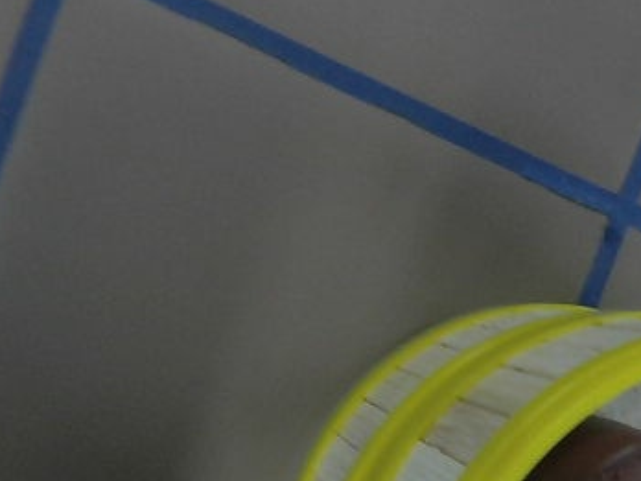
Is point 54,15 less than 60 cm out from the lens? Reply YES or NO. YES
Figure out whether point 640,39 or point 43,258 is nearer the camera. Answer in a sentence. Checking point 43,258 against point 640,39, the one with less depth is point 43,258.
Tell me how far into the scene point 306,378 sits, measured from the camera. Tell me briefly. Judging by eye, point 306,378 is 34 cm from the camera.
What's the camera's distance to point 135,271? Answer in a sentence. The distance from the camera to point 135,271 comes out to 32 cm.
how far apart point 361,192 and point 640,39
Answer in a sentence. The direct distance between point 361,192 and point 640,39 works out to 14 cm.
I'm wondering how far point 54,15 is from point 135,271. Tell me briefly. distance from point 135,271 to point 54,15 is roughly 10 cm
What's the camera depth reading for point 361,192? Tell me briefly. Point 361,192 sits 34 cm from the camera.
